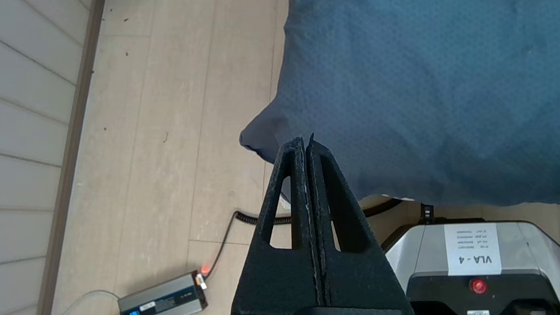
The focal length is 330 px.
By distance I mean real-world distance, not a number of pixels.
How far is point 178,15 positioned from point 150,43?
14.0cm

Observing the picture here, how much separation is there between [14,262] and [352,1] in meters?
1.13

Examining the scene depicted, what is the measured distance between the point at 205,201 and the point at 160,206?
0.15 metres

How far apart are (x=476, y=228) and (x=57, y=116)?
1187 millimetres

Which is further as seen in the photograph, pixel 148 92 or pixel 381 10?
pixel 148 92

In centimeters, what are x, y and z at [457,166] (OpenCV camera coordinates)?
(24.2, 1.3, 44.8)

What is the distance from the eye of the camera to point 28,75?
907 mm

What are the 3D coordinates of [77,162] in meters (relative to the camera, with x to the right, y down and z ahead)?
(-0.706, 0.019, 1.127)

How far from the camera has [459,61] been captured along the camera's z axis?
40.4 cm

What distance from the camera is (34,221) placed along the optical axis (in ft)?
3.24

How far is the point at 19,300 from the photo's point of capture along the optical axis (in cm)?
96.6

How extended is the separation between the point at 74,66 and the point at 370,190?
41.17 inches

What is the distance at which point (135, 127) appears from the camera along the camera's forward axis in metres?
1.12

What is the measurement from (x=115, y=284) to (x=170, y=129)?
1.754 ft

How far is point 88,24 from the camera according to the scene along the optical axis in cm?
111.2

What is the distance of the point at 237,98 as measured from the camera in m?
1.10

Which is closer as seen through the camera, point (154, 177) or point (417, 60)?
point (417, 60)

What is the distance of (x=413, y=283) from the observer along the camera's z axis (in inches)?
25.08

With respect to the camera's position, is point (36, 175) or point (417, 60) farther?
point (36, 175)

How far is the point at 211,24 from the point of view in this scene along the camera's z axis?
45.54 inches

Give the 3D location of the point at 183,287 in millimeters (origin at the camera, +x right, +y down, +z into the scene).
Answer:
(-289, 391, 975)
